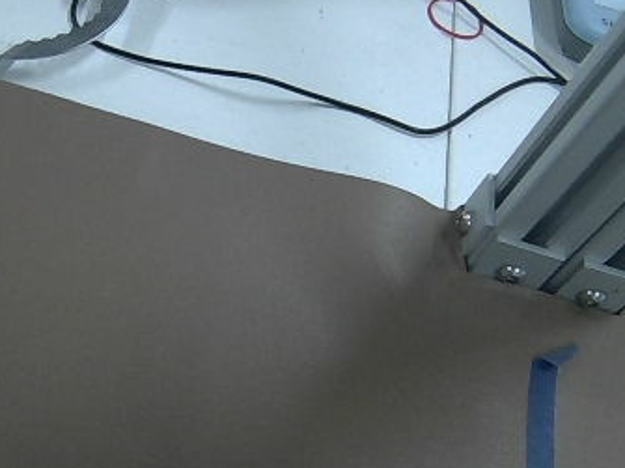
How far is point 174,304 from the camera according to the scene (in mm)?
296

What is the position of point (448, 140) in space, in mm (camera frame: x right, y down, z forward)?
(82, -57, 551)

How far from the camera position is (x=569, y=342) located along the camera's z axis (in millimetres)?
340

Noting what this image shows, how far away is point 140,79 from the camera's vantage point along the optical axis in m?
0.50

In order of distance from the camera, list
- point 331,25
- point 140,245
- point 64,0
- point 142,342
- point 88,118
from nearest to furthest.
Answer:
point 142,342 → point 140,245 → point 88,118 → point 64,0 → point 331,25

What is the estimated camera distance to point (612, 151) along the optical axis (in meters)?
0.29

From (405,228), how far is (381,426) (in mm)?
86

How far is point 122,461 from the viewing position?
0.26 m

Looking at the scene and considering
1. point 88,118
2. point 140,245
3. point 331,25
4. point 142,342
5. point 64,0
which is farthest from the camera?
point 331,25

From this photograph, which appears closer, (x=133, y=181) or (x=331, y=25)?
(x=133, y=181)

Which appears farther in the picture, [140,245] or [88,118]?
[88,118]

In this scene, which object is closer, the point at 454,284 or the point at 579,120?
the point at 579,120

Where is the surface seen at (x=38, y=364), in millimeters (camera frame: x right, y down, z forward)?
(-87, 41, 266)

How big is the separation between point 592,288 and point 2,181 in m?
0.22

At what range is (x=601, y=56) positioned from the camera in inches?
11.29

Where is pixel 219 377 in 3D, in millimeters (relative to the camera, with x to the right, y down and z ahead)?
(-31, 48, 285)

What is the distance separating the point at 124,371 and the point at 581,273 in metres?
0.17

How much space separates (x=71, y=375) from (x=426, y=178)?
30.5 centimetres

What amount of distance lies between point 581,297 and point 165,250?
0.16 metres

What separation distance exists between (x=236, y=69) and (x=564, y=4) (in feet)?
0.83

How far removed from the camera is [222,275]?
31.0 cm

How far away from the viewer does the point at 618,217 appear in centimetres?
31.3

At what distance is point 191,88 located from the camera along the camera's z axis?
1.672 feet
